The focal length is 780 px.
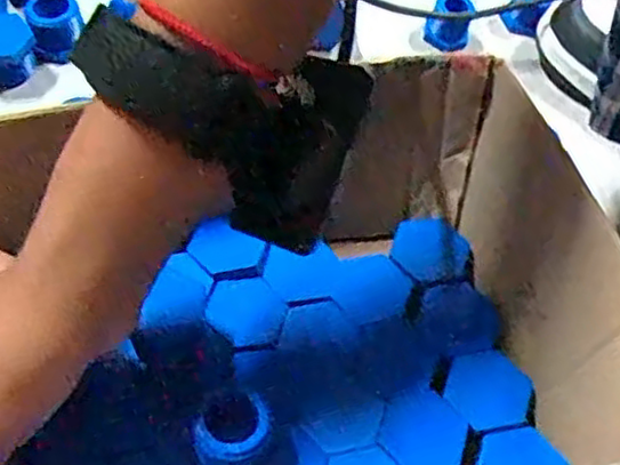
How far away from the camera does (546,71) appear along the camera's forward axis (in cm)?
51.8

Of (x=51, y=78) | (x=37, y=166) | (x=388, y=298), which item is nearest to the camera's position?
(x=37, y=166)

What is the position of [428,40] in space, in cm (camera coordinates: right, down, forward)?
(7.6, -12.4, 51.7)

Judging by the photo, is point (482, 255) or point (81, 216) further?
point (482, 255)

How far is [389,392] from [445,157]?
0.118 meters

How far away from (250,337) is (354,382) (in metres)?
0.050

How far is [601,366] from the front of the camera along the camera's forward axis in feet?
1.022

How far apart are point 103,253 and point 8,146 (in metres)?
0.111

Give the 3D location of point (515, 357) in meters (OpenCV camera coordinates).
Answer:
(0.094, 0.057, 0.362)

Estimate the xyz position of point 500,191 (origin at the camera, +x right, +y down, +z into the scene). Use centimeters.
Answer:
(8.6, -1.8, 36.1)

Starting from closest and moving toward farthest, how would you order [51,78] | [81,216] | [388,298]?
[81,216]
[388,298]
[51,78]

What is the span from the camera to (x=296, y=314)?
36.0 centimetres

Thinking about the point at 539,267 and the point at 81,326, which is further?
the point at 539,267

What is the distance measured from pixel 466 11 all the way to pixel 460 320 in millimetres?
228

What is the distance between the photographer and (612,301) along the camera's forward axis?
30.7 centimetres

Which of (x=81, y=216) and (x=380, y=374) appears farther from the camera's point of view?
(x=380, y=374)

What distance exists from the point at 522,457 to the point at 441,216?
0.124m

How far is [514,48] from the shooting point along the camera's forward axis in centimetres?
52.5

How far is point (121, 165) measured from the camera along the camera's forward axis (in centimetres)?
23.3

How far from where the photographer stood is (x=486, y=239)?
1.221 ft

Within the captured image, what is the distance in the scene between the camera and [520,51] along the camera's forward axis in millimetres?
526

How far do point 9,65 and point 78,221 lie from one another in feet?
0.815

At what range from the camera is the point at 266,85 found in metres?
0.247
